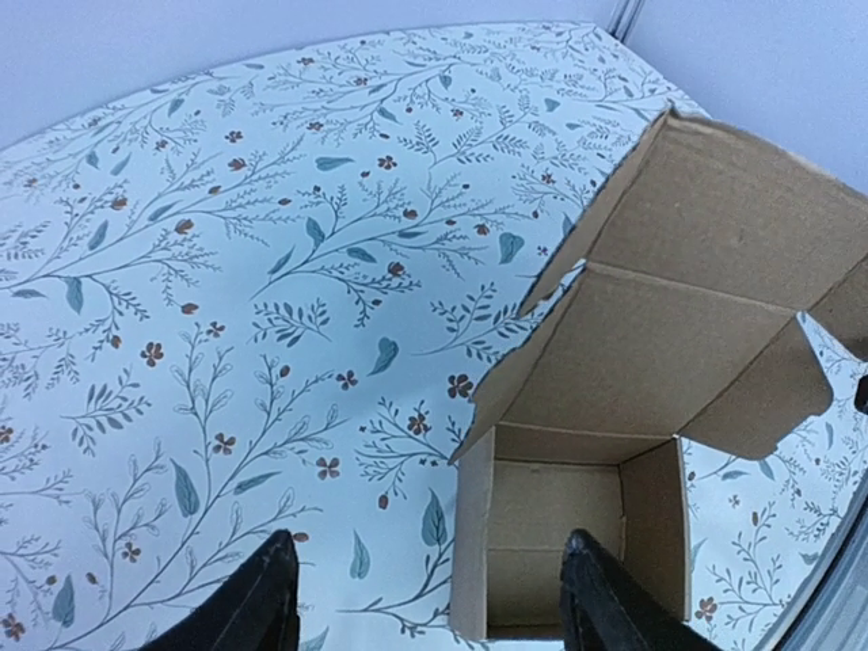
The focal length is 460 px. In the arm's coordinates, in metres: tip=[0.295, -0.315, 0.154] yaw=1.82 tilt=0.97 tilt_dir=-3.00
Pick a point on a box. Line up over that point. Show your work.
Box: at (715, 238)
Going straight down, the gripper lands at: (385, 561)
Error right in the image ≈ 0.080 m
Error up in the image ≈ 0.079 m
Image right, in the arm's axes = (cos(yaw), sin(yaw)) = (cos(1.82), sin(1.82)) = (-0.247, 0.969)
Image up, in the arm's axes = (-sin(yaw), cos(yaw)) = (-0.969, -0.247)
Move = error right * image right + error up * image up = 0.080 * (-0.247, 0.969) + 0.079 * (-0.969, -0.247) = (-0.096, 0.058) m
Target = tip + move = (0.295, -0.315) + (-0.096, 0.058) = (0.199, -0.257) m
Distance to move = sqrt((-0.096)^2 + 0.058^2) = 0.112 m
Lined up before the move (within 0.02 m)? 0.112 >= 0.02, so no
